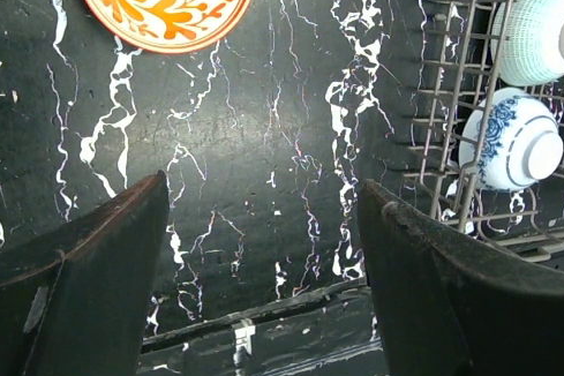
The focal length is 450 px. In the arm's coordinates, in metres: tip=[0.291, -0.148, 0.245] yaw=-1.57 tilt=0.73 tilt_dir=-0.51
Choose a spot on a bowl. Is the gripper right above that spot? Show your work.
Bowl: at (553, 30)
Going straight down, the gripper lands at: (149, 84)
Gap right in the picture ≈ 0.361 m
Gap up in the picture ≈ 0.041 m
Picture right, in the arm's axes = (cos(yaw), sin(yaw)) = (cos(-1.57), sin(-1.57)) = (0.001, -1.000)
Picture up, in the arm's axes = (-sin(yaw), cos(yaw)) = (1.000, 0.001)
Move = gap right * picture right + gap up * picture up = 0.361 * (0.001, -1.000) + 0.041 * (1.000, 0.001) = (0.041, -0.361) m
New position = tip + move = (0.291, -0.148) + (0.041, -0.361) = (0.332, -0.509) m
Length of the move = sqrt(0.041^2 + (-0.361)^2) = 0.363 m
Lined up (within 0.02 m)? 0.363 >= 0.02, so no
